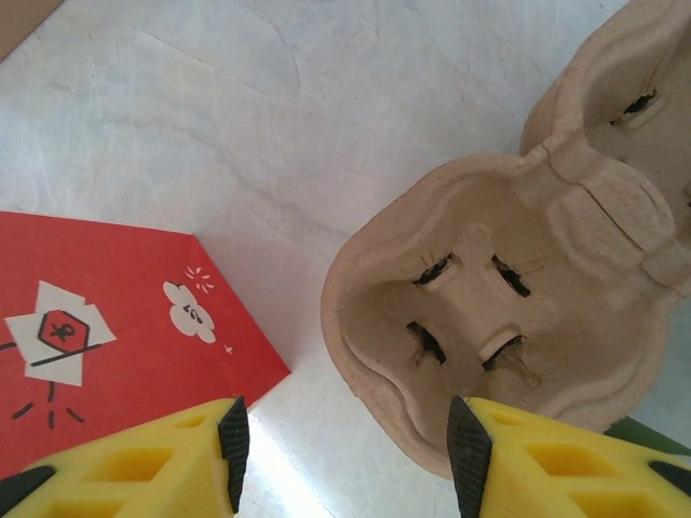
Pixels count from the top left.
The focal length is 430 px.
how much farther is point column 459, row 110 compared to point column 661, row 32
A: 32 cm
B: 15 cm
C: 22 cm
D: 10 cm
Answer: D
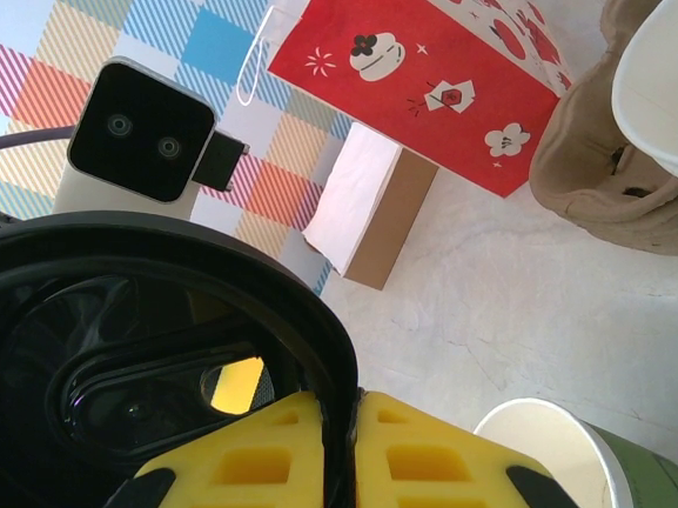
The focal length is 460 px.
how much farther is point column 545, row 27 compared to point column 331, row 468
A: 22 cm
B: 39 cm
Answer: B
